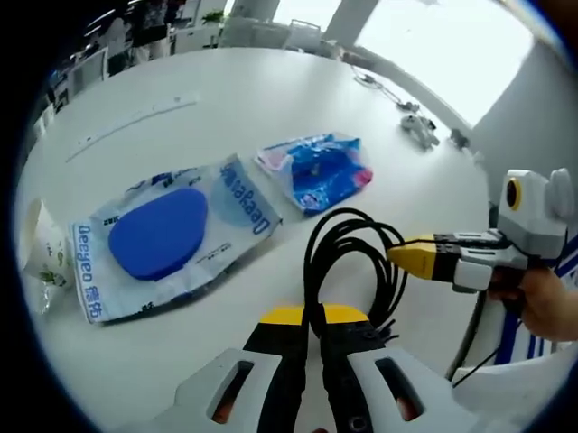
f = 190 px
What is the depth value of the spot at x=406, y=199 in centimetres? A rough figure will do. 28
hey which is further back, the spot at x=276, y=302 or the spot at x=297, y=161 spot at x=297, y=161
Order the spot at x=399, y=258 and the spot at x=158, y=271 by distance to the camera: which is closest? spot at x=158, y=271
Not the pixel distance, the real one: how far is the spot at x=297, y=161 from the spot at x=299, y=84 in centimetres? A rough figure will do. 37
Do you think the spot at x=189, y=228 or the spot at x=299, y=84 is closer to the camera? spot at x=189, y=228
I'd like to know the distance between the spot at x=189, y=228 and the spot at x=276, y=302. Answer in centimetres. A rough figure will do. 10
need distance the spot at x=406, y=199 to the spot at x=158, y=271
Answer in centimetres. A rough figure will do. 33
